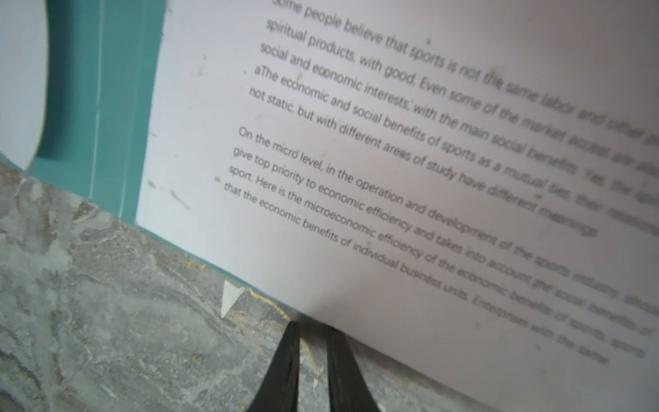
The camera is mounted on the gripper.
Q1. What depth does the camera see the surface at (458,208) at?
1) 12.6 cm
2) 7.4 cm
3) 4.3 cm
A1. 2) 7.4 cm

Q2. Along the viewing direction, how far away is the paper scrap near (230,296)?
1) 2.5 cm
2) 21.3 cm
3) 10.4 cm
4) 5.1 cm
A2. 3) 10.4 cm

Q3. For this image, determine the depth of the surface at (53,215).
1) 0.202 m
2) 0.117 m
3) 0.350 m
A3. 2) 0.117 m

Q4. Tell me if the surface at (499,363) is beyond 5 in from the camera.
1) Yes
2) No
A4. 2) No

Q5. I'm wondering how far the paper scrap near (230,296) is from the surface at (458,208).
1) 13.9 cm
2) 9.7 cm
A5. 2) 9.7 cm

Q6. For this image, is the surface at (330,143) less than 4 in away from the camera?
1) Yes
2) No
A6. 1) Yes

